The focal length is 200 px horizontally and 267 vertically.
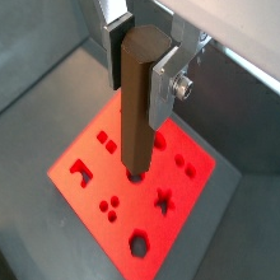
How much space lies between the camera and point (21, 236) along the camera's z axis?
36.5 centimetres

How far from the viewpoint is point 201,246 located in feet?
1.265

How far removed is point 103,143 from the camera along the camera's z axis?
395 mm

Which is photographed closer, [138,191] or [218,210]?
[138,191]

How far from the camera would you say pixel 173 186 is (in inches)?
14.67

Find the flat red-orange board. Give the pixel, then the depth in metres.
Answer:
(134, 186), 0.367 metres

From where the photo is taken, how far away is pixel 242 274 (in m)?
0.320

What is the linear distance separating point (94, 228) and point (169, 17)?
336mm

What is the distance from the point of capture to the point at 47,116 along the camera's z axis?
46.6cm

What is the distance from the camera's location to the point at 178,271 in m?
0.366

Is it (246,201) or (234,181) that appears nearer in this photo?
(246,201)

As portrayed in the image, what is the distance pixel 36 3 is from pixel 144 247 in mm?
509

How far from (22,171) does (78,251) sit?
0.590 ft

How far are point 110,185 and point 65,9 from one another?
402 millimetres

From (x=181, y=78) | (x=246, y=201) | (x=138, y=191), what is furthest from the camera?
(x=246, y=201)

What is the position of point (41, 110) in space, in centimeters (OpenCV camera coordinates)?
(-24.2, -5.5, 47.2)

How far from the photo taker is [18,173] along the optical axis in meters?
0.409

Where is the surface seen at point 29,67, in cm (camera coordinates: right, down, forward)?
(-28.1, -13.8, 48.7)
